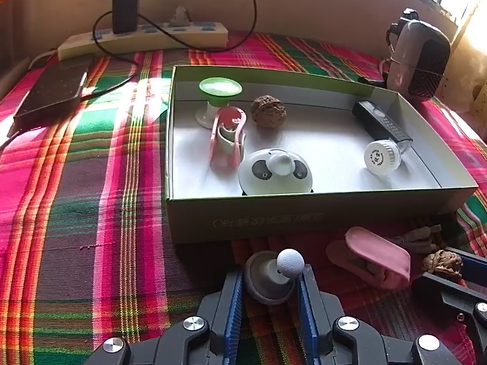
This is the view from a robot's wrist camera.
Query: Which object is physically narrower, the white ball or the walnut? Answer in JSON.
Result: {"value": "white ball"}
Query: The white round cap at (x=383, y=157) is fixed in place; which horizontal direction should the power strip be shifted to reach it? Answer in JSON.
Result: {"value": "right"}
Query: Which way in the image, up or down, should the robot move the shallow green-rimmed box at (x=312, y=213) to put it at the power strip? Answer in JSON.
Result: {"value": "up"}
